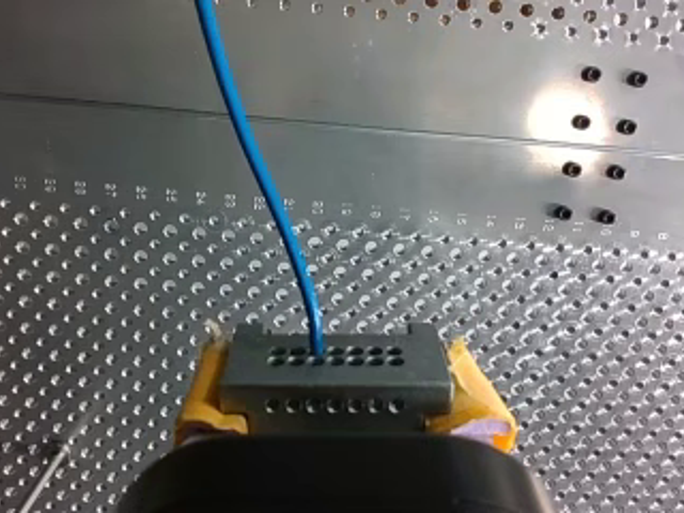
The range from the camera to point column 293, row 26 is 40.7 cm.
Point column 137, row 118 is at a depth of 41.9 cm.
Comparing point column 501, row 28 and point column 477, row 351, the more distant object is point column 477, row 351.
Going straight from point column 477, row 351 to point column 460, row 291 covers 5.0 cm.
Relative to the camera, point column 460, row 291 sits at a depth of 46.1 cm.
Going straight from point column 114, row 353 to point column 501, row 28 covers 34.5 cm.
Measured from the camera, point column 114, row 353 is 46.4 cm away.
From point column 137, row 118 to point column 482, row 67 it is 22.4 cm.
